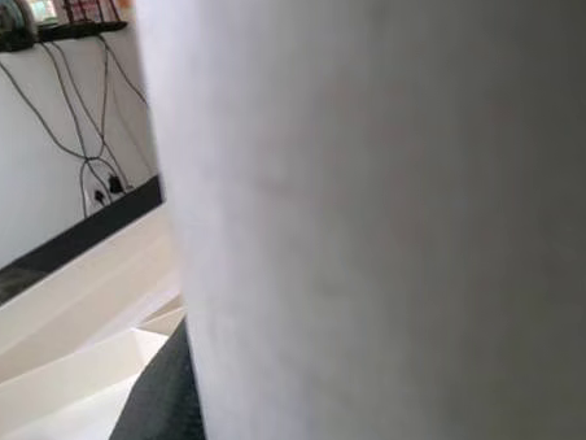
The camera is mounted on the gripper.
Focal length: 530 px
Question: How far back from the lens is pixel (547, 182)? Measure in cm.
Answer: 4.4 cm

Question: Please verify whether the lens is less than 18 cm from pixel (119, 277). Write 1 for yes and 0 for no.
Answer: 0

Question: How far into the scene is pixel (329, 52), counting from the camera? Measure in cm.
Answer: 4.3 cm

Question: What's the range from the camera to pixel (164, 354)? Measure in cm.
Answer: 7.7 cm

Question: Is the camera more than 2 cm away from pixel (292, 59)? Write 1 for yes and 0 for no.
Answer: 1

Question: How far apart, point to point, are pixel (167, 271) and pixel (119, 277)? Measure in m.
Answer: 0.033 m

